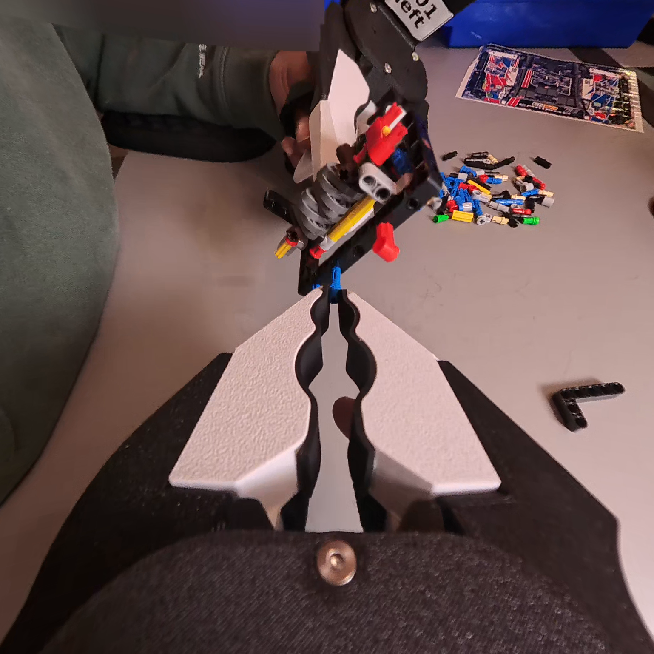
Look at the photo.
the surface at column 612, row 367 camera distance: 21.0 centimetres.
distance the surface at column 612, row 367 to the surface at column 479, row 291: 9.2 centimetres.
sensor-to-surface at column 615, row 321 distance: 22.8 centimetres.
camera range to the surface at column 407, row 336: 10.3 centimetres.
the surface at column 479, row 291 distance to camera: 24.4 centimetres.
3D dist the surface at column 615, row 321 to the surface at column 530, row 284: 5.8 centimetres.
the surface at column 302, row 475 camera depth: 7.3 centimetres.
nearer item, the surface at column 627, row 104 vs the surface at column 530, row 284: The surface at column 530, row 284.
